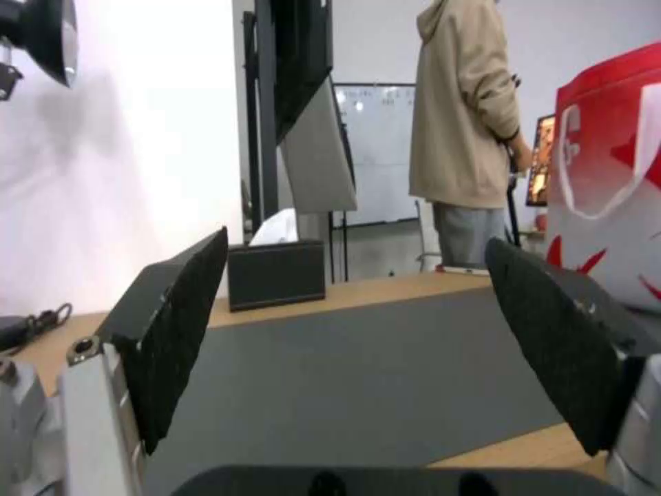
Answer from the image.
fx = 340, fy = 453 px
(1) Pixel (578, 215) — depth?
Solution: Pixel (578, 215) sits about 52.2 centimetres away.
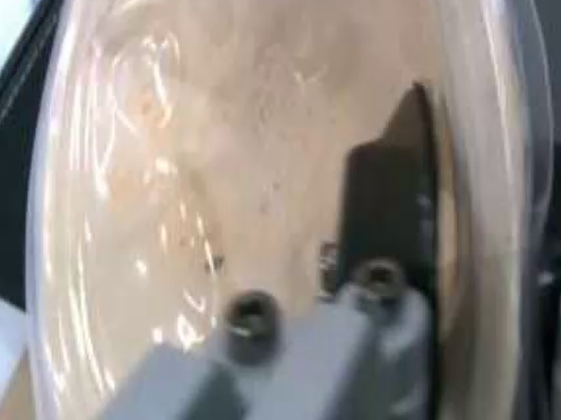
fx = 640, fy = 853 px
(2) Pixel (177, 94) — depth?
Solution: Pixel (177, 94) sits about 20.5 centimetres away.
